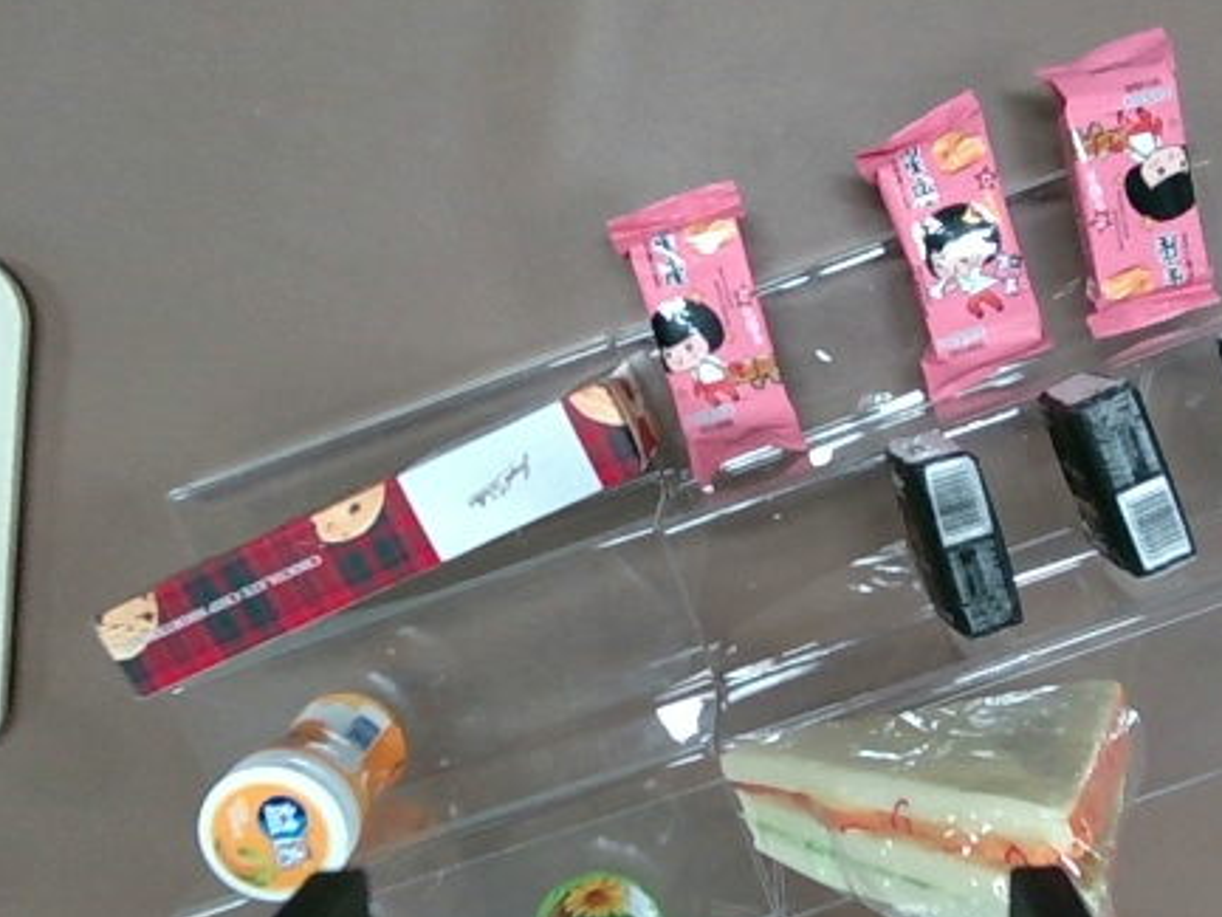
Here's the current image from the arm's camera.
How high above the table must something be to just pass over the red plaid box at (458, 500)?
about 0.113 m
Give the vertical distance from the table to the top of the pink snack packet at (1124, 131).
about 0.069 m
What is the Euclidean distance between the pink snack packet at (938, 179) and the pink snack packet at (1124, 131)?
about 0.081 m
